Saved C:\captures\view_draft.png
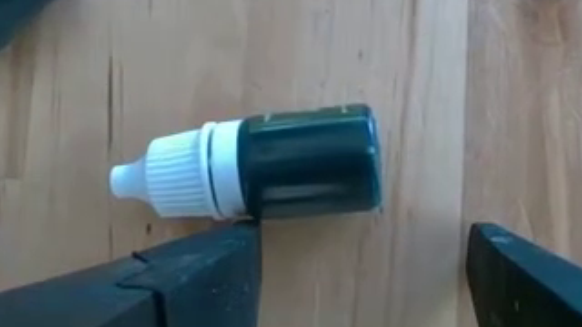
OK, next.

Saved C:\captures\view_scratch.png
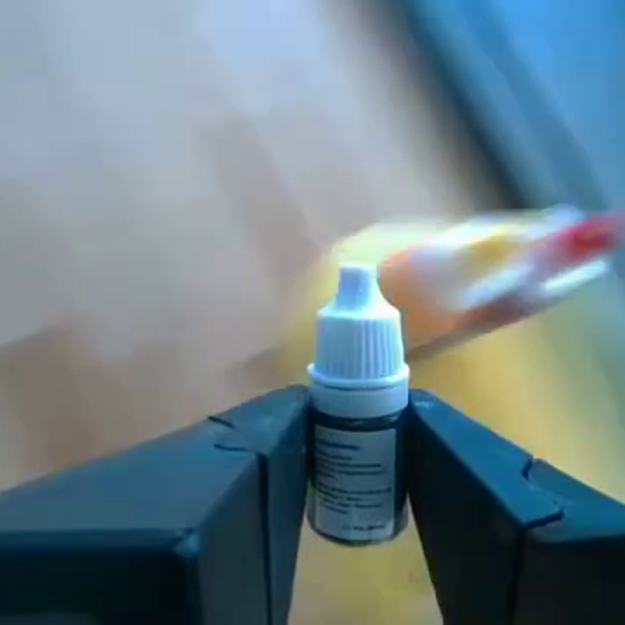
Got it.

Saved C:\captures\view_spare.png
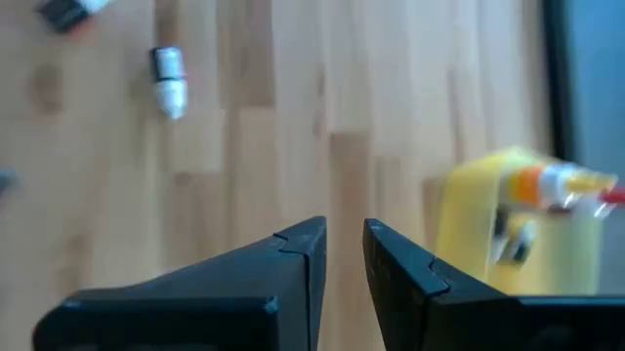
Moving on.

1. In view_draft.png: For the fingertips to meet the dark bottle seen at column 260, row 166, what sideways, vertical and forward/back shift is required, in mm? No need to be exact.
Roughly 21 millimetres left, 16 millimetres up and 1 millimetre back.
